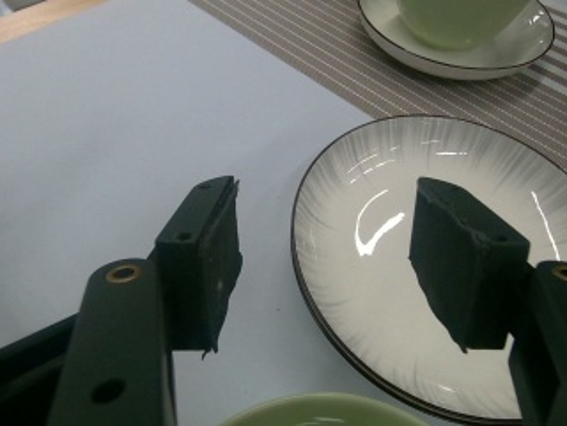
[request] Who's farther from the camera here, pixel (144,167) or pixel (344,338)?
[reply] pixel (144,167)
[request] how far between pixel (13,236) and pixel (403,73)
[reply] 32.1 centimeters
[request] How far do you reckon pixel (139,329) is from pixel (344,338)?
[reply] 14.5 centimeters
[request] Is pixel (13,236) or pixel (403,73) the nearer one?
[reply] pixel (13,236)
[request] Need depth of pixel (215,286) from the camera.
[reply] 8.8 centimeters
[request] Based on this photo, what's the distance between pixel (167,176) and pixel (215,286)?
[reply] 19.9 centimeters
